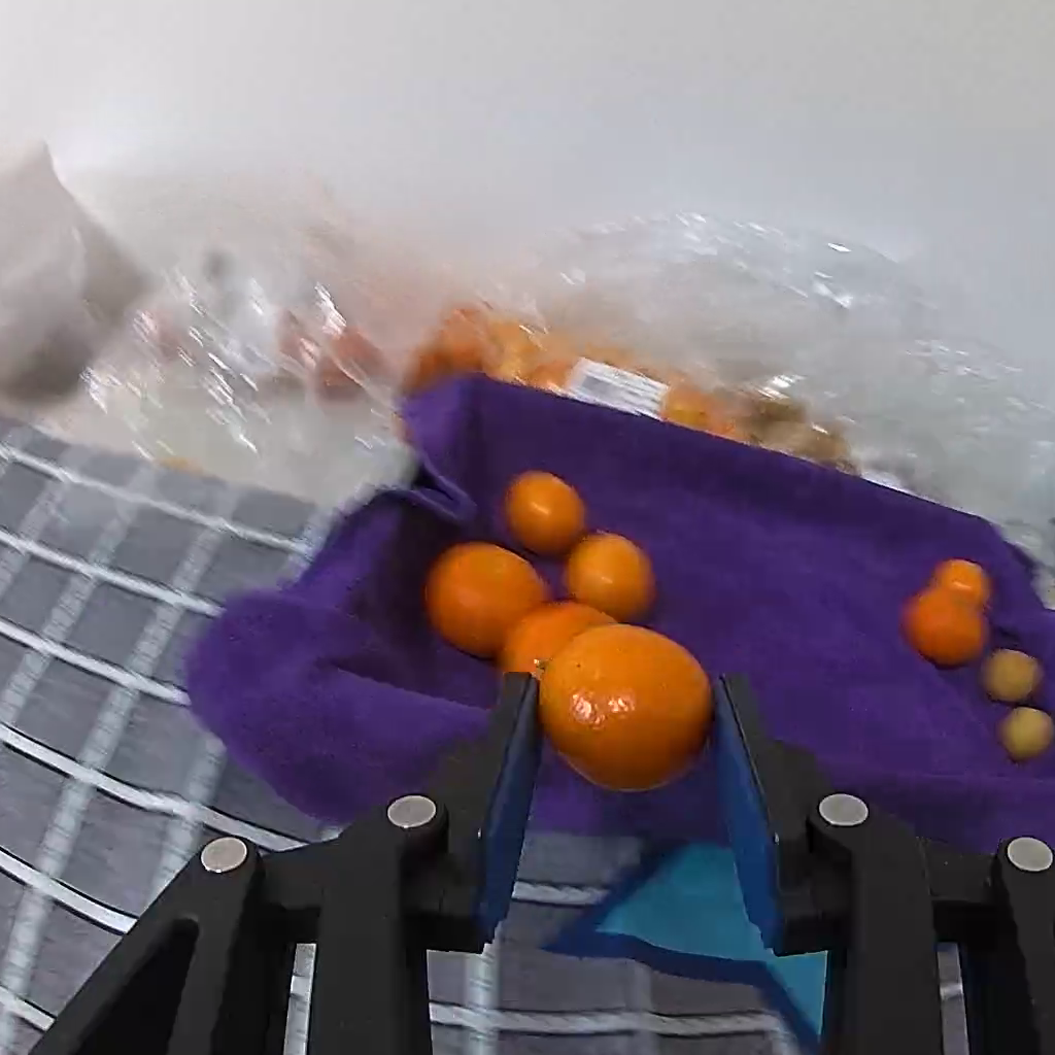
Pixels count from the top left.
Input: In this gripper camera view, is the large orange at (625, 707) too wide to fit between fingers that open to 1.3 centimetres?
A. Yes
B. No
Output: A
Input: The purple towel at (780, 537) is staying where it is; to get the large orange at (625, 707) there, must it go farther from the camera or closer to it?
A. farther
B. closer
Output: A
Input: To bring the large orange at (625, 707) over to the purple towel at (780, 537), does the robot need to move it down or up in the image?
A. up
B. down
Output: A
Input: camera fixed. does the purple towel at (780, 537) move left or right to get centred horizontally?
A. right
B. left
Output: B
